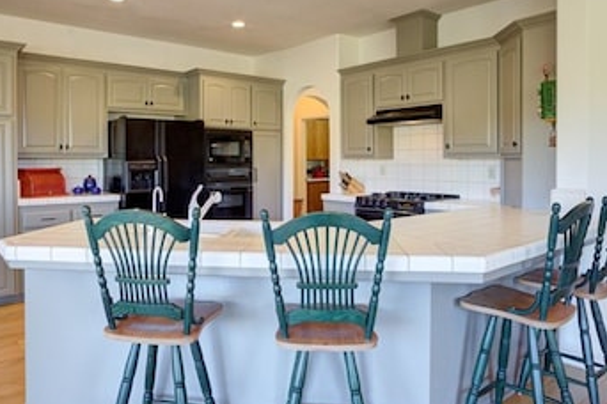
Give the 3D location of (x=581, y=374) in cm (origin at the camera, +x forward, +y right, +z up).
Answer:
(297, 152, -94)

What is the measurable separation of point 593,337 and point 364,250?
2087 mm

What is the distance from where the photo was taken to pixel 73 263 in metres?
2.00

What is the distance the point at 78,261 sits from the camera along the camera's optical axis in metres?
1.99

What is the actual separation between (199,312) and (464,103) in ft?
10.4

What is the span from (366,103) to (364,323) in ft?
12.0

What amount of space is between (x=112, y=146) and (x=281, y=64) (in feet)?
7.35

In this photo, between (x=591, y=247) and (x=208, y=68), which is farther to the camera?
(x=208, y=68)

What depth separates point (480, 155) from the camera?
14.0 ft

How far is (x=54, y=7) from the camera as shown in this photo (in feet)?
13.6

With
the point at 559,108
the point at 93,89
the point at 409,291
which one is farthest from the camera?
the point at 93,89

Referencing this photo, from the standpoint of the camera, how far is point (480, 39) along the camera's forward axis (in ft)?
13.9

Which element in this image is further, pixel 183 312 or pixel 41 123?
pixel 41 123

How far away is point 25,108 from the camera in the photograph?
4.28 metres

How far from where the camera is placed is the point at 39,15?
4.36 meters

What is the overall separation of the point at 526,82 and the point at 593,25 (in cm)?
71

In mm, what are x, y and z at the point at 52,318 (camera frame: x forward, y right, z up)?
(2274, -1141, -521)

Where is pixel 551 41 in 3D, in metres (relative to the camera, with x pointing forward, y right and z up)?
(3.47, 1.66, 1.09)

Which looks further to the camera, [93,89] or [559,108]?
[93,89]

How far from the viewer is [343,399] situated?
2.20 meters

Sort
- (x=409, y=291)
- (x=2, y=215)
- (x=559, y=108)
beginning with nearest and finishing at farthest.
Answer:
(x=409, y=291) → (x=559, y=108) → (x=2, y=215)

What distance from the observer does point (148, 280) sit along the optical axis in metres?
1.76

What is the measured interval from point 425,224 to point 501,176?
1.90 meters
